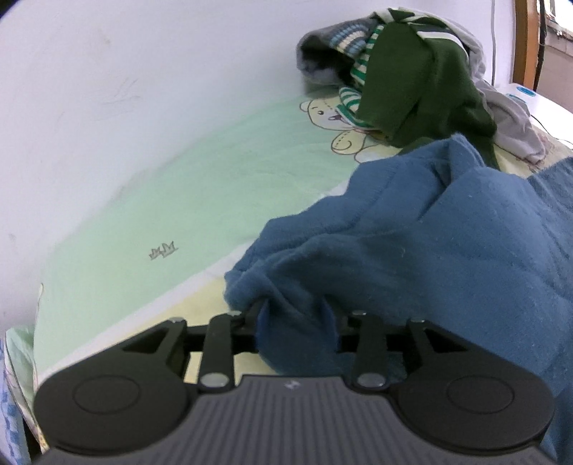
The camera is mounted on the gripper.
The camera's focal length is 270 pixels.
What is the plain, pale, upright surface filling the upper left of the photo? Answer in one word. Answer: Wall
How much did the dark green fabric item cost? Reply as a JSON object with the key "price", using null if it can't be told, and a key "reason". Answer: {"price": null, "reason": "The photo does not show what it cost."}
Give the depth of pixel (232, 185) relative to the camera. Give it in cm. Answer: 28.1
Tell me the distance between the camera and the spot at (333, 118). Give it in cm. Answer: 33.5
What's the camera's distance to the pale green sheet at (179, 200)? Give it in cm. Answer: 28.6
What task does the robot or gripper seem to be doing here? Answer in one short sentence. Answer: It seems to be handling or sorting laundry.
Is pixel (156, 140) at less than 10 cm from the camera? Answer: No
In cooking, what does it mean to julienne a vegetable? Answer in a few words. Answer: Cut it into thin matchsticks
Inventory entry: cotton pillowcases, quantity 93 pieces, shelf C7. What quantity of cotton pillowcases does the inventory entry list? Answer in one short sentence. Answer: The entry lists 93 pieces.
